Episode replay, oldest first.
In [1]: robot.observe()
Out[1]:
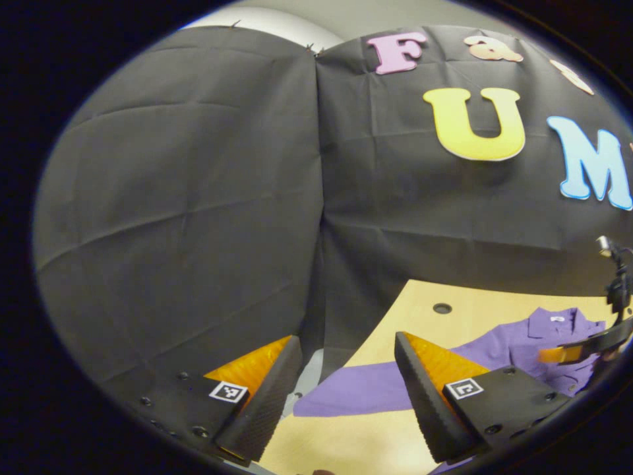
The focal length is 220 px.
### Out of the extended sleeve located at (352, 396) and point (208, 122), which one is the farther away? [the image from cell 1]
Point (208, 122).

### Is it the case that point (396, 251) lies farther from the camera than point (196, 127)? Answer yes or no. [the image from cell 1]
Yes.

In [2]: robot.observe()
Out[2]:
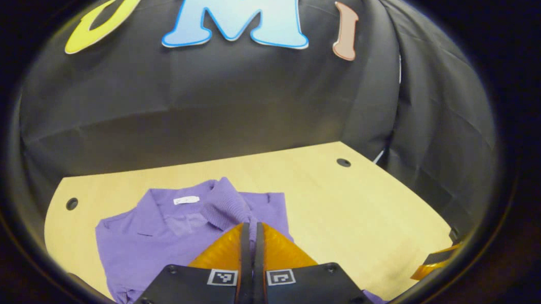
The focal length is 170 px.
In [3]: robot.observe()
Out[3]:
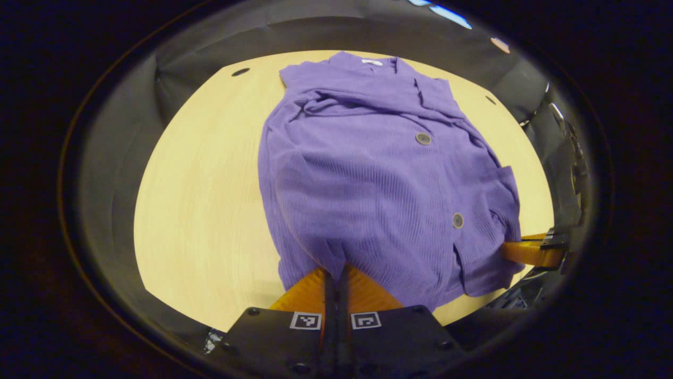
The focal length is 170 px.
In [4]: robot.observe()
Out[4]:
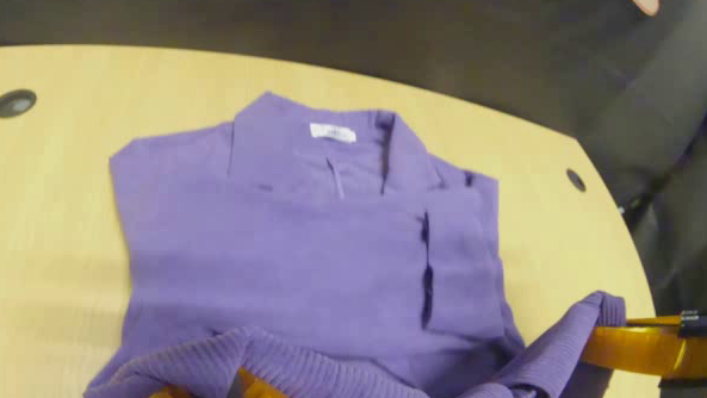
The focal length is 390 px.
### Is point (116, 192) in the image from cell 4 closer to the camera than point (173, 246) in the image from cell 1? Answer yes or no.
Yes.

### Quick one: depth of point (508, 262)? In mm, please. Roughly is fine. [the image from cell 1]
466 mm.

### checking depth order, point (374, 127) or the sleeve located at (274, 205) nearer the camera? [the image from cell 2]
The sleeve located at (274, 205).

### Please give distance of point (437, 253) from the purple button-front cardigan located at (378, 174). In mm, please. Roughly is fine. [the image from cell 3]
122 mm.

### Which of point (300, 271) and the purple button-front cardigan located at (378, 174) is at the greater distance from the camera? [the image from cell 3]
The purple button-front cardigan located at (378, 174).

